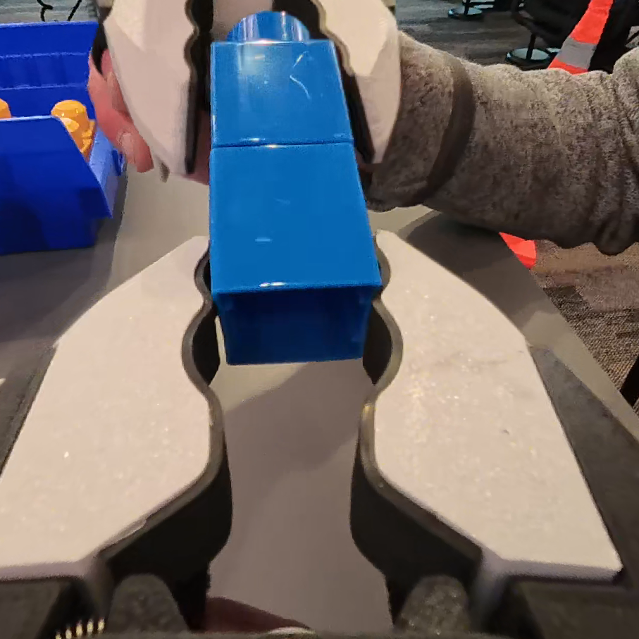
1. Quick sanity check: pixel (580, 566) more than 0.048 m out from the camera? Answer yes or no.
yes
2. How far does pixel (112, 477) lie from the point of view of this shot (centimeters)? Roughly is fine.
7 cm
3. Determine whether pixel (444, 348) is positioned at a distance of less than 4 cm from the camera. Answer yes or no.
no
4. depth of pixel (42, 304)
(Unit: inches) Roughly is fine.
14 in
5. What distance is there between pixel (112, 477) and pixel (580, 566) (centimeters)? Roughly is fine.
6 cm
